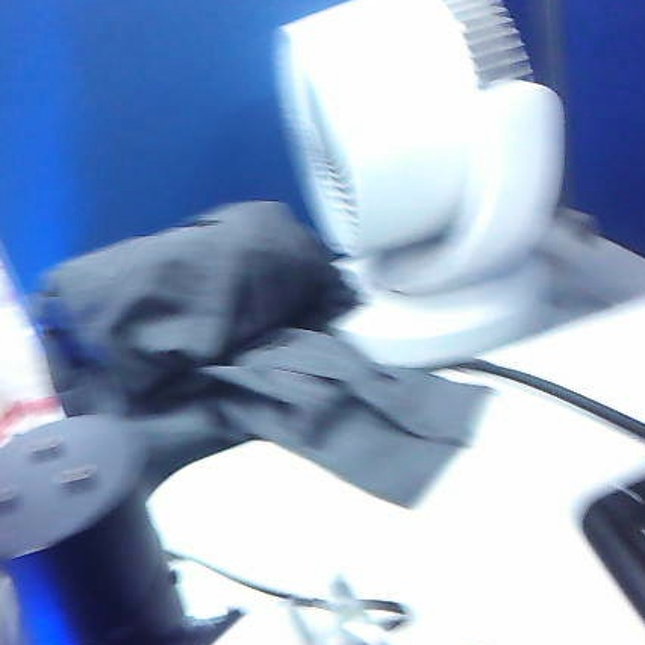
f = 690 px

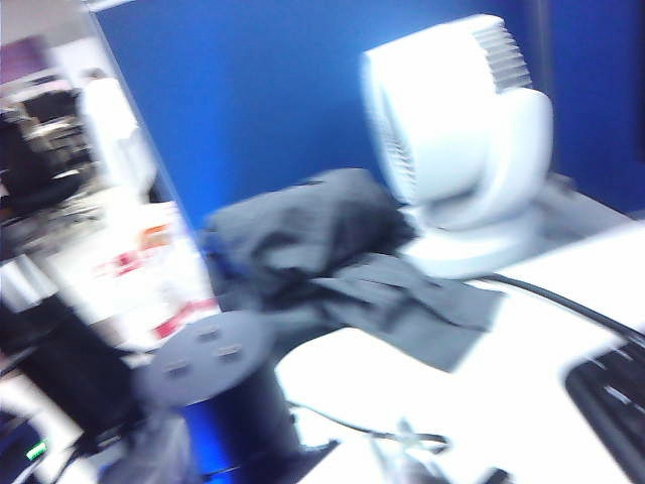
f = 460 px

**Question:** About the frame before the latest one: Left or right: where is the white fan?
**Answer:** right

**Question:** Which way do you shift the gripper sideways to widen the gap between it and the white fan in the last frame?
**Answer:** left

